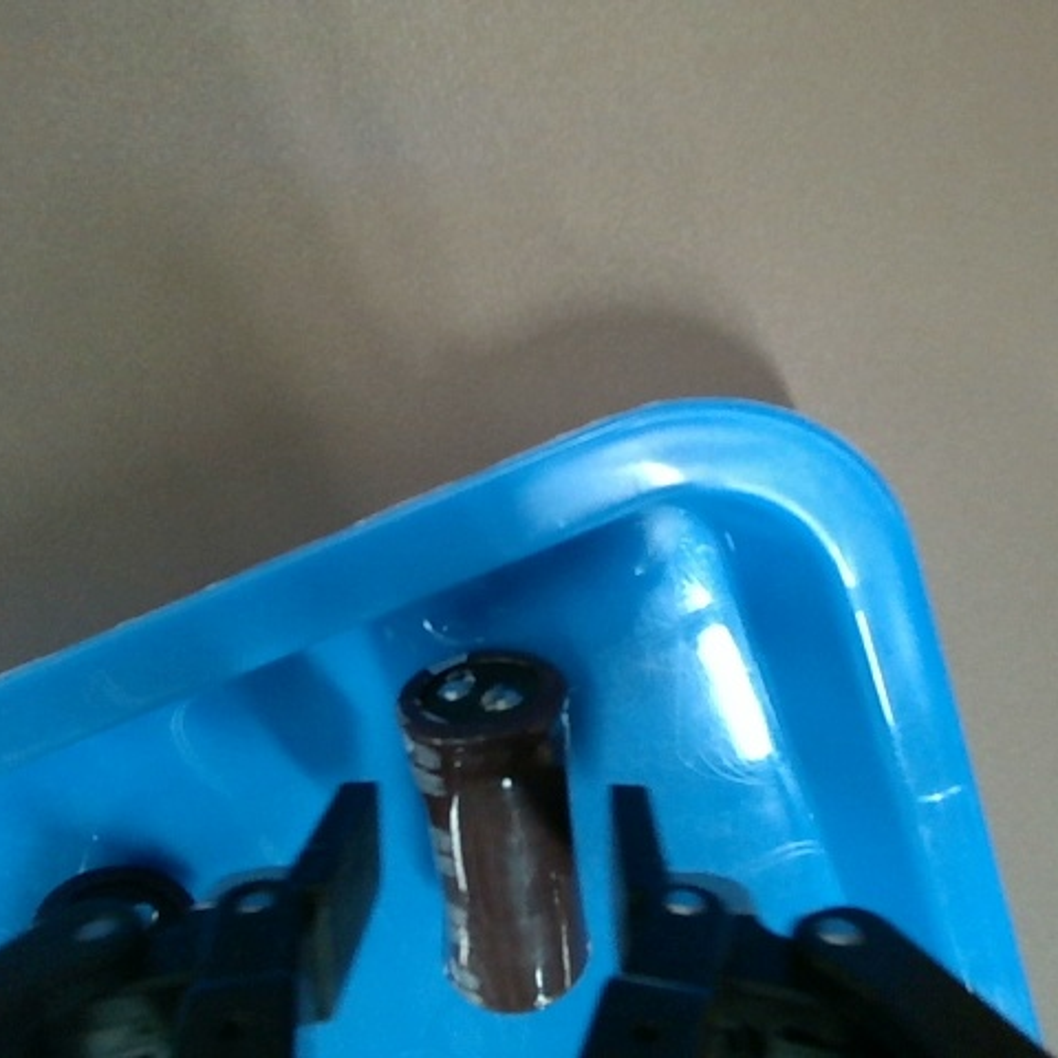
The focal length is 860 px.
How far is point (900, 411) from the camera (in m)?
0.152
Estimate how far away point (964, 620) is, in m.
0.169
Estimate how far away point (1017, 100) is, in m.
0.136
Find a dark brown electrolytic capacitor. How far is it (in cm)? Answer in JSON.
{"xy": [481, 715], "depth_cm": 14.4}
